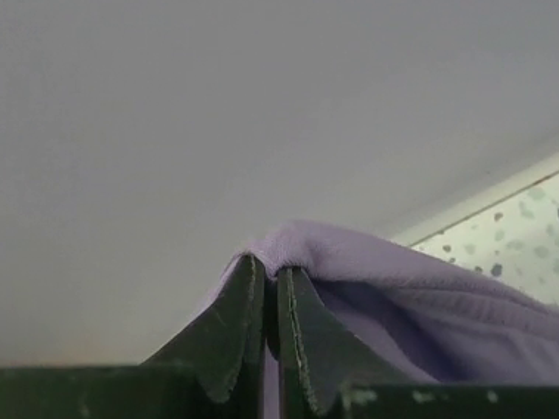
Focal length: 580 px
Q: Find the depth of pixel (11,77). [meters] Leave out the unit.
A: 0.478
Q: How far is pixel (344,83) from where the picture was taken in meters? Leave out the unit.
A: 0.532
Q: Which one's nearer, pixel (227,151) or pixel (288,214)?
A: pixel (227,151)
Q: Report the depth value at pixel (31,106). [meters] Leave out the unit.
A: 0.503
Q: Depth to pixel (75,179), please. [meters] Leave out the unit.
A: 0.579
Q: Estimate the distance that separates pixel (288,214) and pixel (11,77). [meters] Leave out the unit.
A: 0.322
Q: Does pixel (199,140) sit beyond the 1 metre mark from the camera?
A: No.
